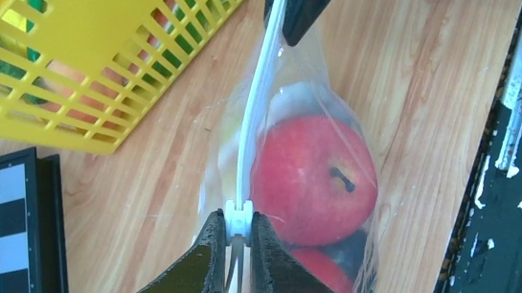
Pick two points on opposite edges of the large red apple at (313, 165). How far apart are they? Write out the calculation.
Real span ~ 6.7 cm
Edges: (313, 116), (313, 245)
Span in pixels = 245 - 116 = 129 px
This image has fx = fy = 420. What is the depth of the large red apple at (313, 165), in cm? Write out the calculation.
Distance from the camera = focal length * real span / span in pixels = 420 * 6.7 / 129 = 21.8 cm
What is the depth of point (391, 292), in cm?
34.6
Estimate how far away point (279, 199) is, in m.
0.203
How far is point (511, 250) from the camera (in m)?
0.327
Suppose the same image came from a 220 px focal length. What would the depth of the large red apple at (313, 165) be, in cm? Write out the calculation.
Distance from the camera = focal length * real span / span in pixels = 220 * 6.7 / 129 = 11.4 cm
